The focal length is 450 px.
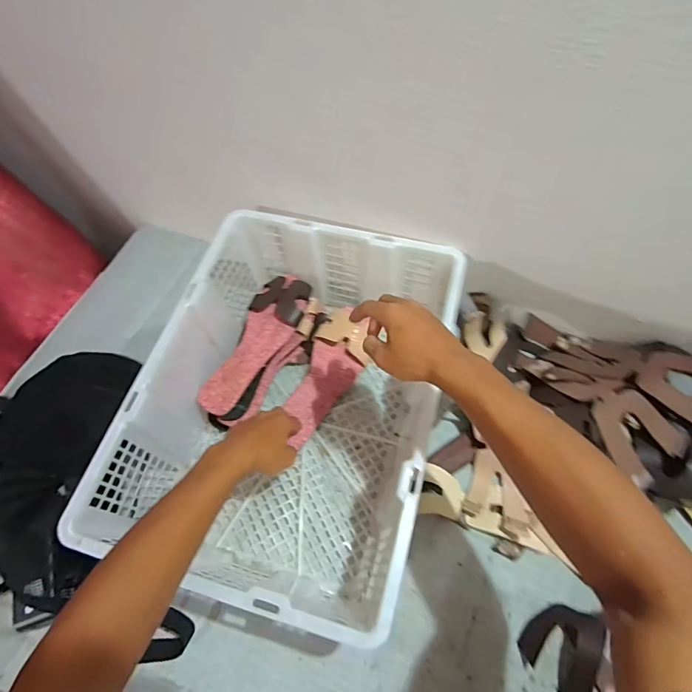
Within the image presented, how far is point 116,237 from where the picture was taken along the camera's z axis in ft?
2.94

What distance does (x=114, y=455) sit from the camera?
513 millimetres

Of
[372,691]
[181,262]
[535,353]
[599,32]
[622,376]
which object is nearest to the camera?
[599,32]

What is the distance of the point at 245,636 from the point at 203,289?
0.44 metres

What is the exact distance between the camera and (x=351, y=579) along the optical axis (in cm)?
56.9

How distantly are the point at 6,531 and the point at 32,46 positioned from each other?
0.74 m

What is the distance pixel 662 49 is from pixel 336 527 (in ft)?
1.94

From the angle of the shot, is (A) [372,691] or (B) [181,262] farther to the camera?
(B) [181,262]

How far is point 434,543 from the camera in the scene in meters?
0.60

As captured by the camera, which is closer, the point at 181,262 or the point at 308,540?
the point at 308,540

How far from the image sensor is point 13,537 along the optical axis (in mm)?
551

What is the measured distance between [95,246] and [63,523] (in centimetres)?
61.0

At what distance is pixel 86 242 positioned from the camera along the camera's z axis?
879mm

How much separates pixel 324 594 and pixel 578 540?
0.35m

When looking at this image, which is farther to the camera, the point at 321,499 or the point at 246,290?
the point at 246,290

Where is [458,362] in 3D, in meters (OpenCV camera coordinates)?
(0.101, 0.015, 0.405)

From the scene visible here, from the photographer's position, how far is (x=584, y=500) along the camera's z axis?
1.025 ft

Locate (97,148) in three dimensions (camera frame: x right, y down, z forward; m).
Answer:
(-0.461, -0.365, 0.835)

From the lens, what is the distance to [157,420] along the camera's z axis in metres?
0.57

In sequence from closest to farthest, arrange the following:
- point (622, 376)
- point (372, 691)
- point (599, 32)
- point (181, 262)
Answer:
point (599, 32) → point (372, 691) → point (622, 376) → point (181, 262)

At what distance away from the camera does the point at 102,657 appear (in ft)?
1.03

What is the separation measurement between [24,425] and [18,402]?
0.03 metres

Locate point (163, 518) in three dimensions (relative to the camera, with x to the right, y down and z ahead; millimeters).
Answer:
(-161, 152, 397)
